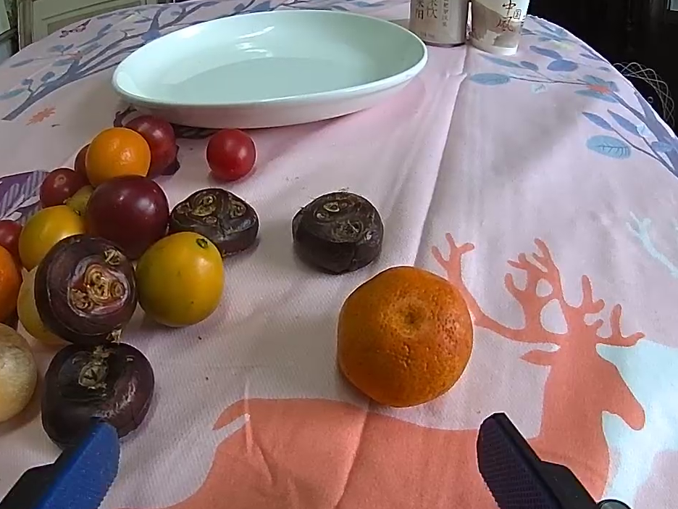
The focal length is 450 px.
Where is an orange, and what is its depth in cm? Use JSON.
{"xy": [404, 328], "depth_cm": 13.1}
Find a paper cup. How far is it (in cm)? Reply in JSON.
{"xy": [500, 1], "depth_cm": 34.5}
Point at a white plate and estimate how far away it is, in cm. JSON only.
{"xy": [283, 66], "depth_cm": 36.3}
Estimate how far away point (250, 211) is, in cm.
20.5
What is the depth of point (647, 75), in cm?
83.5
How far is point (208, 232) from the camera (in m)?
0.194
